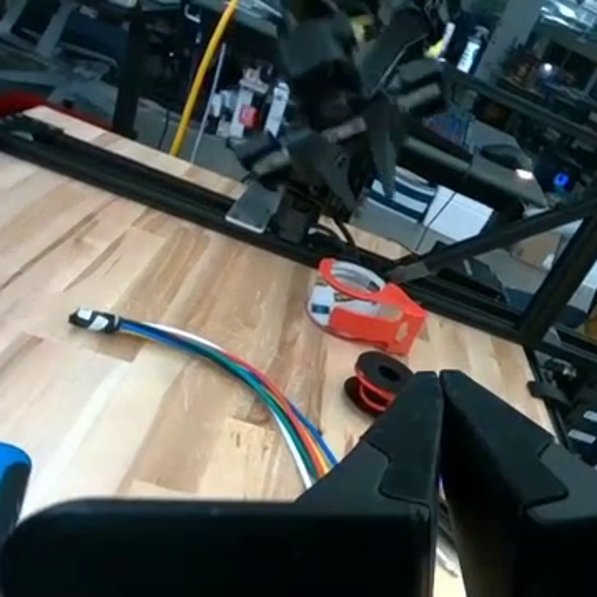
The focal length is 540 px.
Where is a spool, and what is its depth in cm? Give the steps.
Location: (374, 386)
Edges: (356, 406), (391, 358)
Size in the image = √((391 − 356)² + (406 − 358)²) = 59 px
Physical size ≈ 6.0 cm
Depth = focal length × physical size ÷ size in the image = 540 × 6.0 ÷ 59 = 54.9 cm
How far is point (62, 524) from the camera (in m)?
0.035
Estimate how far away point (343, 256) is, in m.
0.718
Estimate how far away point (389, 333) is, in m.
0.607
